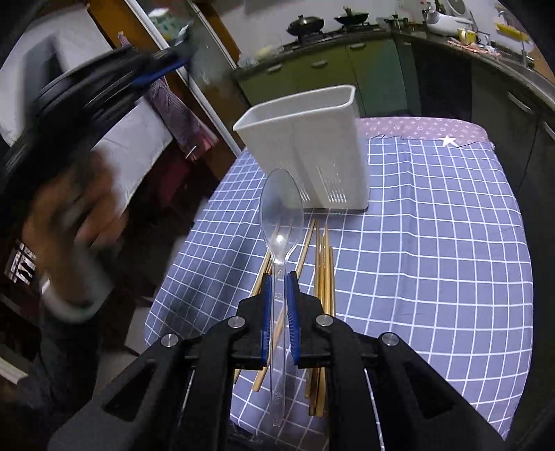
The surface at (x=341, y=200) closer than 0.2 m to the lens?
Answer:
No
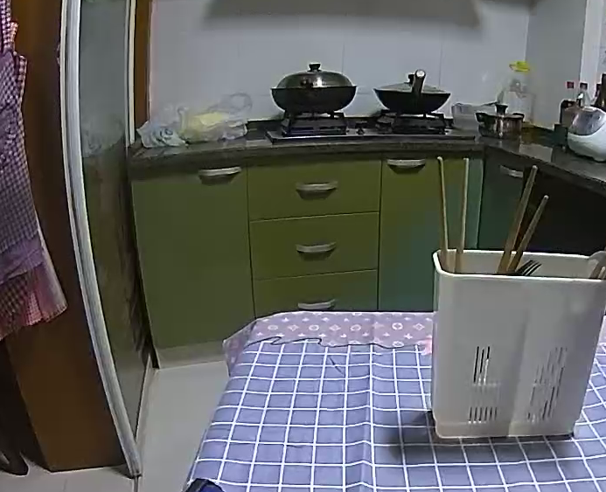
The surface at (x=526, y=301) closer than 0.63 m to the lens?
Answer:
Yes
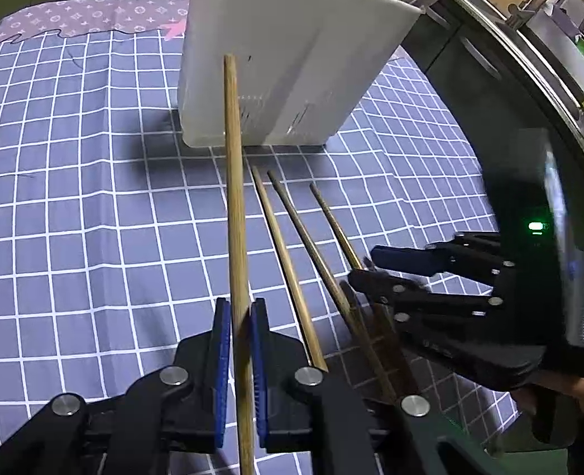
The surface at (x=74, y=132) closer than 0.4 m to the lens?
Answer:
Yes
